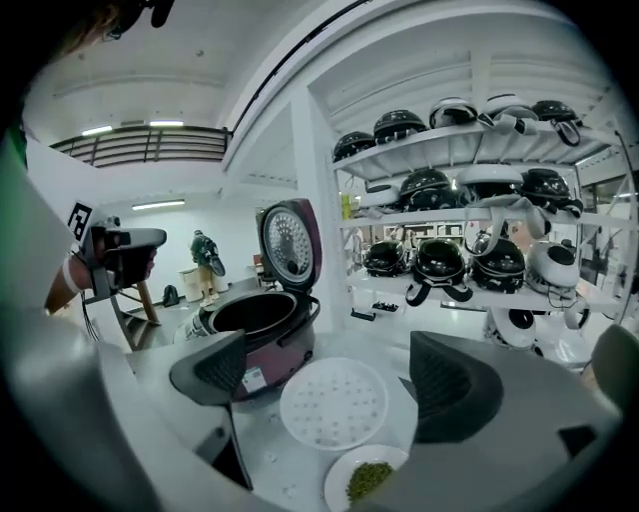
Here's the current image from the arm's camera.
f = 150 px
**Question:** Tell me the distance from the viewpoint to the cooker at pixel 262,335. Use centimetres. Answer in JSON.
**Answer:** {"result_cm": 28.5}

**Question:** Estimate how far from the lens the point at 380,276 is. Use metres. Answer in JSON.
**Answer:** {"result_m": 1.081}

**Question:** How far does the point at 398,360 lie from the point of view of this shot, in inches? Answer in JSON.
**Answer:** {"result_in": 42.0}

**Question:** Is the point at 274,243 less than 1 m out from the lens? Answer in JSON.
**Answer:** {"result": true}

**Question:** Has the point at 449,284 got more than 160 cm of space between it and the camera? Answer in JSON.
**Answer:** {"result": false}

